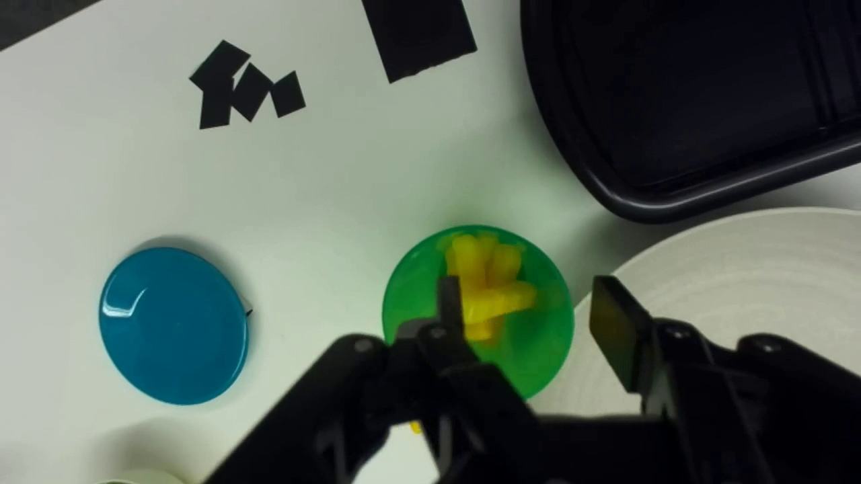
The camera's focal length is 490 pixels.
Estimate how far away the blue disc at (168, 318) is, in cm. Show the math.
True size ~ 10.0 cm
Edges: (121, 262), (227, 389)
Size in pixels = sqrt((227 - 121)**2 + (389 - 262)**2) = 165 px
Depth = focal length * true size / size in pixels = 490 * 10.0 / 165 = 29.7 cm
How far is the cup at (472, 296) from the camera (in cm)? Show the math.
True size ~ 7.7 cm
Edges: (398, 264), (572, 339)
Size in pixels = sqrt((572 - 398)**2 + (339 - 264)**2) = 189 px
Depth = focal length * true size / size in pixels = 490 * 7.7 / 189 = 20.0 cm
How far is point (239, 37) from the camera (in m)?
0.277
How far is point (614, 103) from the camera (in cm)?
25.3
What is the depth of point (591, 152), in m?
0.231
